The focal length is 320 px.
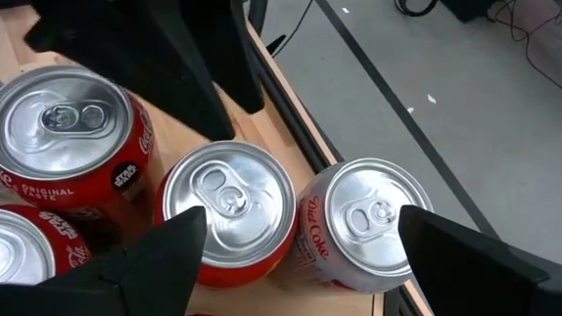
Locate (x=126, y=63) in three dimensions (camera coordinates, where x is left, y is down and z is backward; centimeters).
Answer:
(6.5, -4.0, -13.3)

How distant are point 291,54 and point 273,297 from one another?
1.528 metres

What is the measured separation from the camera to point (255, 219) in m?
0.129

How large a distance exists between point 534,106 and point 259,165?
233.3cm

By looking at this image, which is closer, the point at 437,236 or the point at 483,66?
the point at 437,236

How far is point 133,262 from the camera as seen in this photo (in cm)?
6.6

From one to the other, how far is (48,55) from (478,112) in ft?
6.356

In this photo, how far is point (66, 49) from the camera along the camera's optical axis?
0.128m

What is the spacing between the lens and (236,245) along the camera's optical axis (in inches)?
4.84

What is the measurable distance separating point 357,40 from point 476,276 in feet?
6.147

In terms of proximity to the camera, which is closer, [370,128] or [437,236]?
[437,236]

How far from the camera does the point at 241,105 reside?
187mm

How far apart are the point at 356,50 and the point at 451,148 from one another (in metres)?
0.711

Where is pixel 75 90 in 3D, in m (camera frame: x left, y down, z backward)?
(0.088, -0.029, -0.135)

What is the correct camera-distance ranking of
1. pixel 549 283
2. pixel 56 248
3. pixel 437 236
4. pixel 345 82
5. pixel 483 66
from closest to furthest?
1. pixel 549 283
2. pixel 437 236
3. pixel 56 248
4. pixel 345 82
5. pixel 483 66

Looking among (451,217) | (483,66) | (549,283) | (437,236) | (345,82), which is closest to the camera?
(549,283)

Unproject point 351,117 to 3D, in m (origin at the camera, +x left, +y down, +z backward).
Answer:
(-0.341, -0.193, -1.541)

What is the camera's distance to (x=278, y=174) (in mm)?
140

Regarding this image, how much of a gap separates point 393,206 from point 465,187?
1.614 meters

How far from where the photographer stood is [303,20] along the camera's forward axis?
5.732 feet

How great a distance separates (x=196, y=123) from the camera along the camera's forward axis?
14.8 cm

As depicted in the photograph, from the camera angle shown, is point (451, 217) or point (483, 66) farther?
point (483, 66)

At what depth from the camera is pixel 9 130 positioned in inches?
4.77
